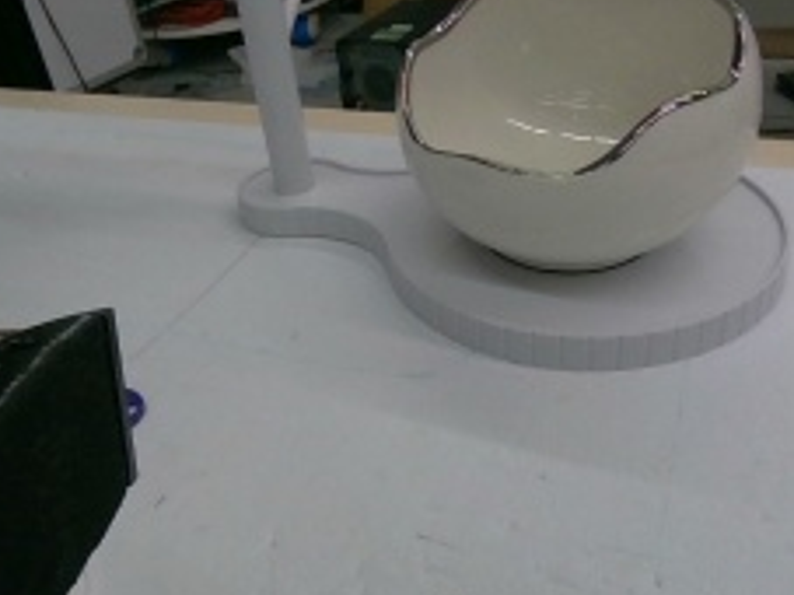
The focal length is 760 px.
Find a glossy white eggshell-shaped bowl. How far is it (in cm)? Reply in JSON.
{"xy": [575, 106], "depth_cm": 33.2}
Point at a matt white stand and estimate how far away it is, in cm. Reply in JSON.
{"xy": [645, 309], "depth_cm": 27.6}
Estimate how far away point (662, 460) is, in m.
0.24
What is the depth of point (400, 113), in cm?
28.6
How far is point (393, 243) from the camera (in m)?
0.33
